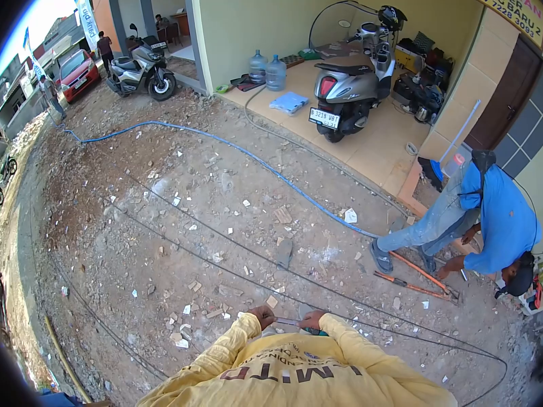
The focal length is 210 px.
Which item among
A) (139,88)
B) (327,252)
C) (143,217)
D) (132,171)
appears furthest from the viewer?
(139,88)

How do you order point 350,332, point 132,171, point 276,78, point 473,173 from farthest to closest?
point 276,78 > point 132,171 > point 473,173 > point 350,332

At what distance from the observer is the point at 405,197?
1.542m

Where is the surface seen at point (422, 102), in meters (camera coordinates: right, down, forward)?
(1.861, -1.269, 1.870)

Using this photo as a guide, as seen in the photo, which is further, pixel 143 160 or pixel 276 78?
pixel 276 78

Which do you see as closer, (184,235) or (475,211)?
(475,211)

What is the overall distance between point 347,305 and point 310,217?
708 mm

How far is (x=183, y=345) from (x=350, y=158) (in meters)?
2.059

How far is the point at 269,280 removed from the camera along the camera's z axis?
1.376 metres

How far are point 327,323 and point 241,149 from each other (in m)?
1.756

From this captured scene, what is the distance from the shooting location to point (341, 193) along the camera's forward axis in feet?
5.410

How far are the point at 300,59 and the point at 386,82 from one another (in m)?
1.637

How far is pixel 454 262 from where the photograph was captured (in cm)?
93.6

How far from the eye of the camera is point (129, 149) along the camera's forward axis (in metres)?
2.130

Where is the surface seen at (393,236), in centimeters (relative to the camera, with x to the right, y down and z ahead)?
(79.6, 22.5, 119.2)

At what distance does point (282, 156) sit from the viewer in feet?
6.131

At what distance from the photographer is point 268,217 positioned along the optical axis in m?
1.604

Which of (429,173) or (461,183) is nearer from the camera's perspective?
(461,183)

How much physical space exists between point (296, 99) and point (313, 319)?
85.92 inches

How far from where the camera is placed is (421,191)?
155.5 cm

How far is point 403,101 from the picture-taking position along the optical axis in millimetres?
2088

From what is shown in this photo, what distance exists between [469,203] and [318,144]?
1.447 meters

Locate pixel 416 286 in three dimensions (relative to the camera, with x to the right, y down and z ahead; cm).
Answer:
(106.2, 63.9, 119.0)
